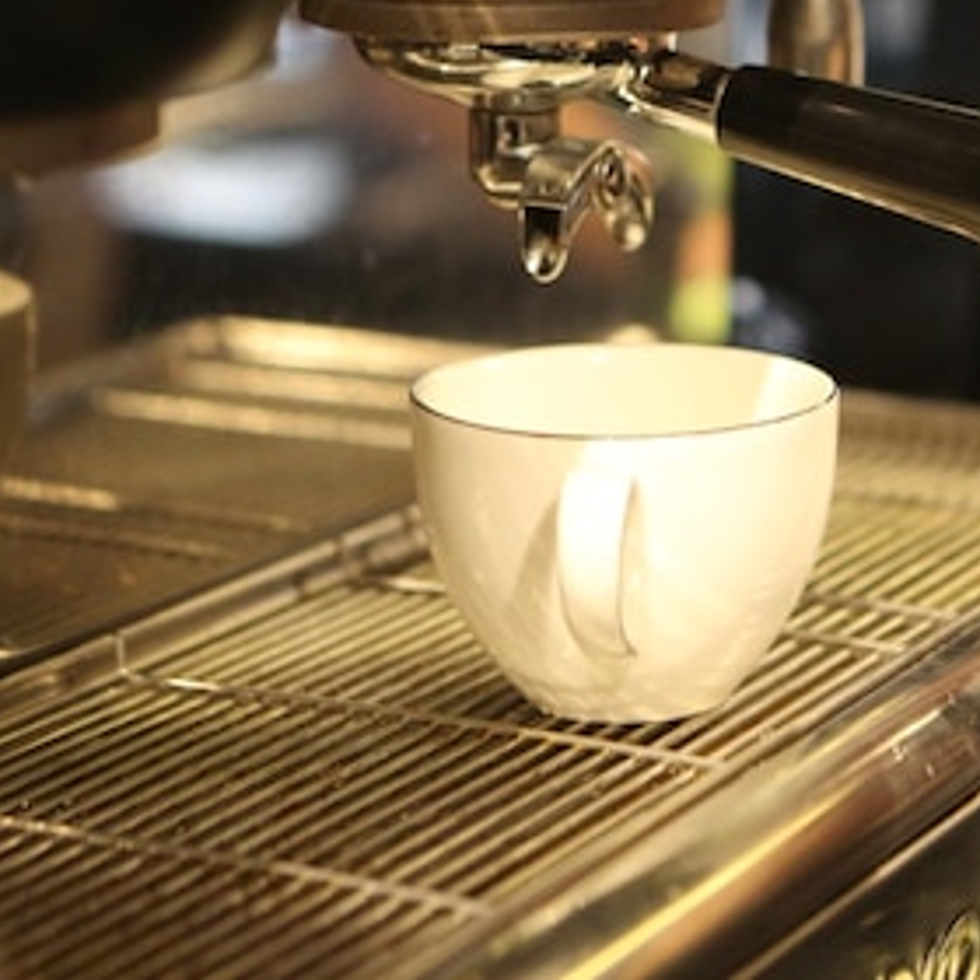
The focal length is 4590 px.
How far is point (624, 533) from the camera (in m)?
0.961
